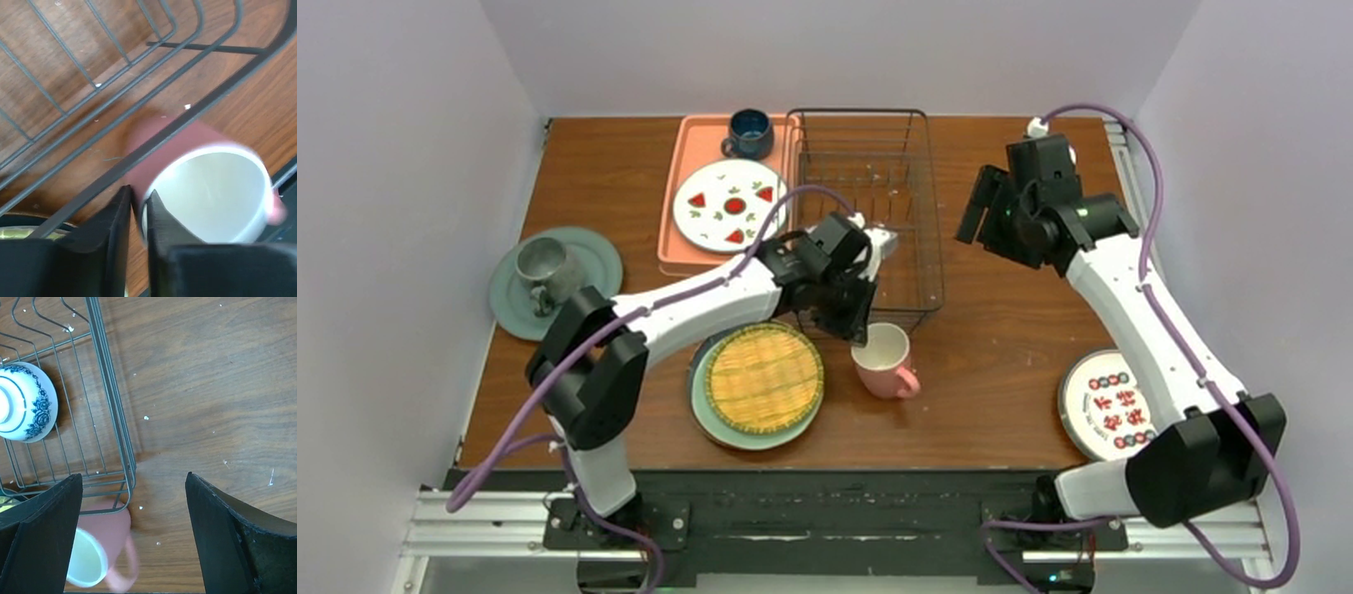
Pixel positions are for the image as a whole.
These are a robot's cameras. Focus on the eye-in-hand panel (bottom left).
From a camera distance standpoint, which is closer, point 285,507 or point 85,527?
point 85,527

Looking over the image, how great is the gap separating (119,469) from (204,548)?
0.875 feet

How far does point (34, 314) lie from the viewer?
1.156 ft

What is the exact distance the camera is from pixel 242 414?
12.48 inches

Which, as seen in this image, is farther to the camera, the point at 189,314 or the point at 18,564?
the point at 189,314

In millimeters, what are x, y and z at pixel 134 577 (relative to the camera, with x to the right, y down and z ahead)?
(-24, 221, 402)

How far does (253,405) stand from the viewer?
31.2 centimetres

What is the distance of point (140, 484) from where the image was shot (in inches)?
14.45

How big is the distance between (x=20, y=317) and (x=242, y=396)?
34.3 cm

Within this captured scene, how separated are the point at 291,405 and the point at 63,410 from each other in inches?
12.27

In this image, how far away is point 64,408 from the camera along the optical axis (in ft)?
1.218

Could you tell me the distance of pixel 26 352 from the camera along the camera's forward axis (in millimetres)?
367

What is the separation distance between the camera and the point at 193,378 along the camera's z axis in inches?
12.67

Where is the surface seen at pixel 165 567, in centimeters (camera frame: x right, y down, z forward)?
(2.7, 19.5, 38.5)

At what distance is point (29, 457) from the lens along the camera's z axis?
0.404 meters

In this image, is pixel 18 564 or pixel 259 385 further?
pixel 259 385

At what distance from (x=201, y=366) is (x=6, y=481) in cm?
38.2

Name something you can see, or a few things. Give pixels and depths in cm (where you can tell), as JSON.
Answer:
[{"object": "pink mug", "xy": [98, 552], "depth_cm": 28.7}, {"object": "small blue-and-white bowl", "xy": [19, 400], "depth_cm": 30.4}, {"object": "dish rack", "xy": [112, 421]}]
